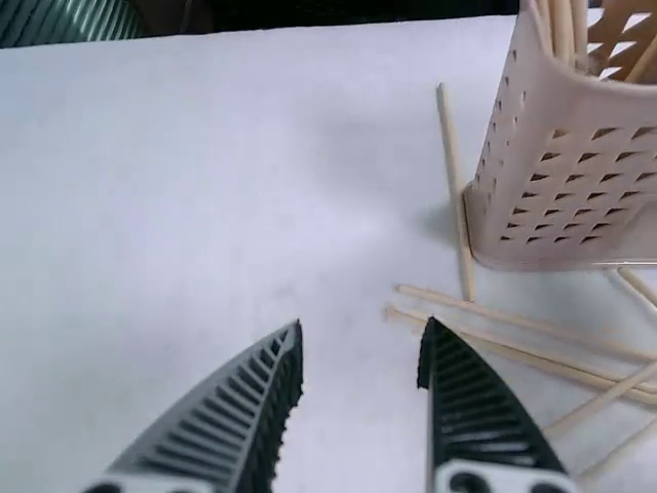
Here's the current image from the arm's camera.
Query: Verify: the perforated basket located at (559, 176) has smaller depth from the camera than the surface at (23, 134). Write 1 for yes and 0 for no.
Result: 1
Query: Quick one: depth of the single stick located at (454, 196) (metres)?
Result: 0.286 metres.
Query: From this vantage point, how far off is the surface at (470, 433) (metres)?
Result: 0.089 metres.
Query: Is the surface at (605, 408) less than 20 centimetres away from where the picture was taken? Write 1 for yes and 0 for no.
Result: 0
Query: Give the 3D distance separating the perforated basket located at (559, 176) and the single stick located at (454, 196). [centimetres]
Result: 9.0 centimetres.
